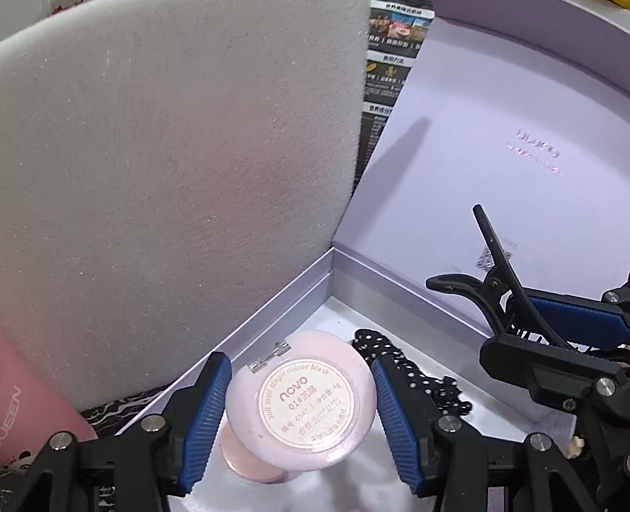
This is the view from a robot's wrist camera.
> What's the camera depth reading for the lilac box near <310, 292>? Give it in cm. Answer in JSON.
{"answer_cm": 24.5}
> What's the camera depth reading for pixel <390, 169>? Give it in cm. Answer in JSON.
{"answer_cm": 22.8}
> What's the camera depth reading for pixel <496, 104>? Give it in cm. Answer in JSON.
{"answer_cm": 19.0}
> What's the camera depth reading for the pink compact near <306, 400>? Give it in cm. Answer in JSON.
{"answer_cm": 10.3}
> What's the camera depth reading for pixel <534, 431>? Give it in cm. Answer in JSON.
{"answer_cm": 18.5}
> What's the camera depth reading for pixel <346, 322>? Give it in cm. Answer in JSON.
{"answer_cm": 26.2}
> distance from camera to pixel <95, 144>? Give it in cm. Answer in JSON.
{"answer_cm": 11.2}
